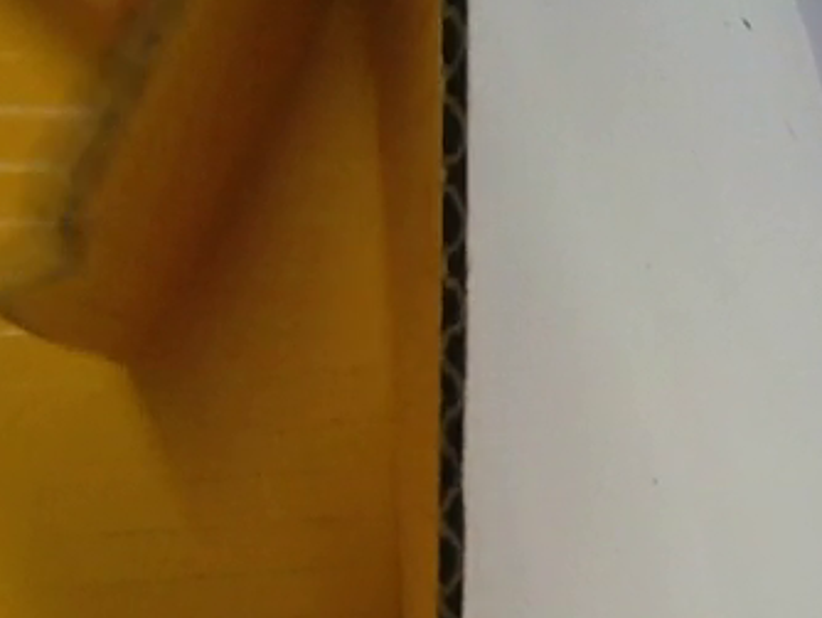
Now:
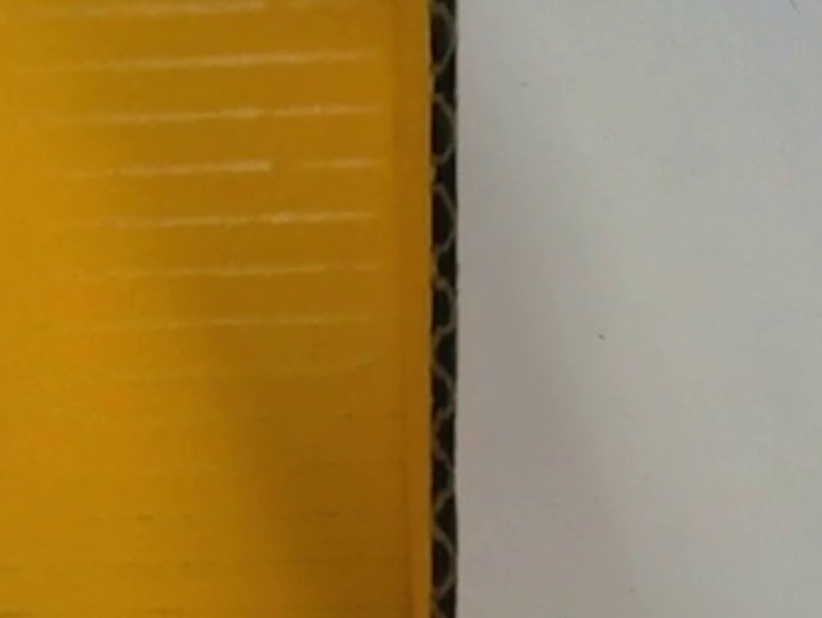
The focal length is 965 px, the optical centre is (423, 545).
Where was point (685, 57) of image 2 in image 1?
[711, 190]
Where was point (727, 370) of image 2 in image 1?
[762, 510]
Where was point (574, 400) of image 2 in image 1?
[639, 553]
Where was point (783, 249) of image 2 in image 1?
[800, 383]
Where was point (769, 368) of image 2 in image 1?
[795, 505]
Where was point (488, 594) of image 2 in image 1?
out of view
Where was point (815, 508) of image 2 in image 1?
out of view
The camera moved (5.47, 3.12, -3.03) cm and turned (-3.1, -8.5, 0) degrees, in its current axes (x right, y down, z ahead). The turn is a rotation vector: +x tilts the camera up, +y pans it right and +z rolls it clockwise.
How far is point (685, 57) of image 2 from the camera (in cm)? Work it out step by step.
In image 1: (711, 190)
Lens distortion: small
Corrected for the turn = (711, 190) rotated by (3.1, 8.5, 0) degrees = (884, 106)
Shift in x = 884 - 685 = 199 px
Pixels from centre = 884 - 423 = 461 px
Depth = (focal length × move right - pixels from centre × move ahead) / shift = (965 × 5.47 - 461 × (-3.03)) / 199 = (5278.55 - (-1396.83)) / 199 = 6675.38 / 199 = 33.5 cm
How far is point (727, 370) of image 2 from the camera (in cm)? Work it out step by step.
In image 1: (762, 510)
Lens distortion: small
Corrected for the turn = (762, 510) rotated by (3.1, 8.5, 0) degrees = (935, 453)
Shift in x = 935 - 727 = 208 px
Pixels from centre = 935 - 423 = 512 px
Depth = (focal length × move right - pixels from centre × move ahead) / shift = (965 × 5.47 - 512 × (-3.03)) / 208 = (5278.55 - (-1551.36)) / 208 = 6829.91 / 208 = 32.8 cm
